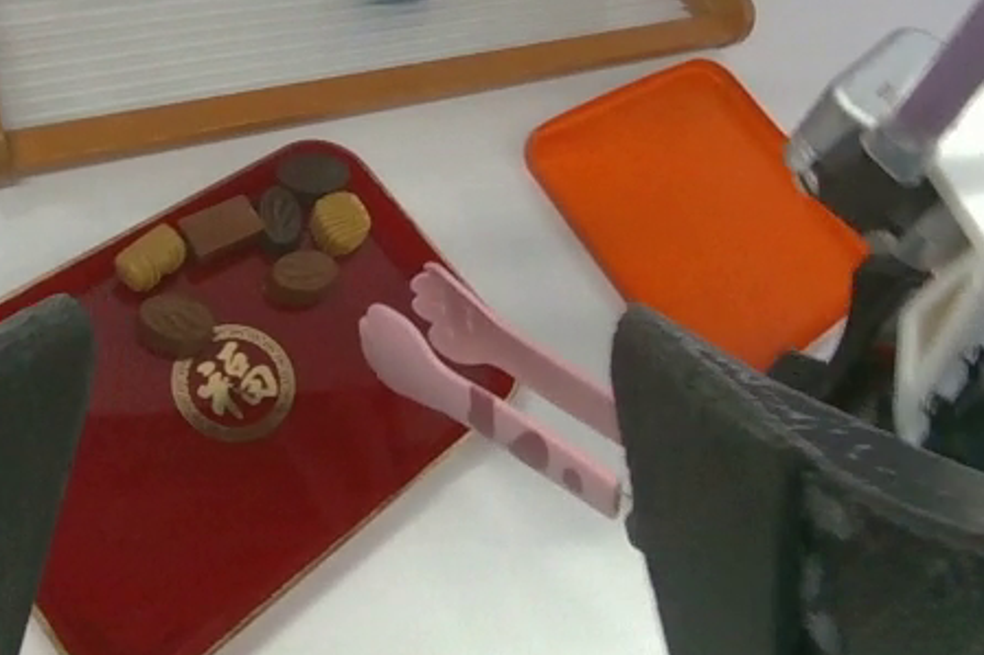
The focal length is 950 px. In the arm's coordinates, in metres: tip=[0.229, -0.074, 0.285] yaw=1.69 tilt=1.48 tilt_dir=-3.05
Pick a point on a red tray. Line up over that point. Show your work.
Red tray: at (204, 518)
Spot straight below the gripper: (150, 620)
Error right in the picture: about 0.016 m
Error up in the picture: about 0.041 m
Picture right, in the arm's axes = (cos(yaw), sin(yaw)) = (cos(1.69), sin(1.69)) = (-0.119, 0.993)
Picture up, in the arm's axes = (-sin(yaw), cos(yaw)) = (-0.993, -0.119)
Move = error right * picture right + error up * picture up = 0.016 * (-0.119, 0.993) + 0.041 * (-0.993, -0.119) = (-0.043, 0.011) m
New position = tip + move = (0.229, -0.074) + (-0.043, 0.011) = (0.186, -0.063) m
Length of the move = sqrt((-0.043)^2 + 0.011^2) = 0.044 m
Already lined up (within 0.02 m)? 0.044 >= 0.02, so no
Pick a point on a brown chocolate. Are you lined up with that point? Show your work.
Brown chocolate: at (215, 228)
Spot straight below the gripper: (150, 620)
Error right in the picture: about 0.003 m
Error up in the picture: about 0.172 m
Picture right, in the arm's axes = (cos(yaw), sin(yaw)) = (cos(1.69), sin(1.69)) = (-0.119, 0.993)
Picture up, in the arm's axes = (-sin(yaw), cos(yaw)) = (-0.993, -0.119)
Move = error right * picture right + error up * picture up = 0.003 * (-0.119, 0.993) + 0.172 * (-0.993, -0.119) = (-0.171, -0.017) m
New position = tip + move = (0.229, -0.074) + (-0.171, -0.017) = (0.058, -0.091) m
Length of the move = sqrt((-0.171)^2 + (-0.017)^2) = 0.172 m
Lined up (within 0.02 m)? 0.172 >= 0.02, so no
